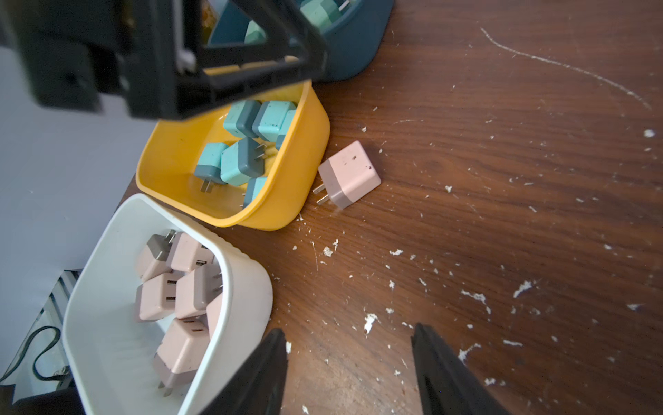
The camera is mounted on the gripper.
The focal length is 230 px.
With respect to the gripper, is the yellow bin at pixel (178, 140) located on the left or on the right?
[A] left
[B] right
A
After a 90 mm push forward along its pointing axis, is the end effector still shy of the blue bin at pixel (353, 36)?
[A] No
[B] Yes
B
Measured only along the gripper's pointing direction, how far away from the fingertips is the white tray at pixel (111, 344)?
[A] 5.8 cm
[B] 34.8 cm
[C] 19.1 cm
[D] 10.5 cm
D
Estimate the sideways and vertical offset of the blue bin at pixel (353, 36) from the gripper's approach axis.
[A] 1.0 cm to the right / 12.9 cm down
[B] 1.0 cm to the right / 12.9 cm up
B
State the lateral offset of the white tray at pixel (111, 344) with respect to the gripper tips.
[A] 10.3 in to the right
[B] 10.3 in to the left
B
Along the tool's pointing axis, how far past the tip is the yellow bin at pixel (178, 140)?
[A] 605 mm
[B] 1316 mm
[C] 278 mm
C
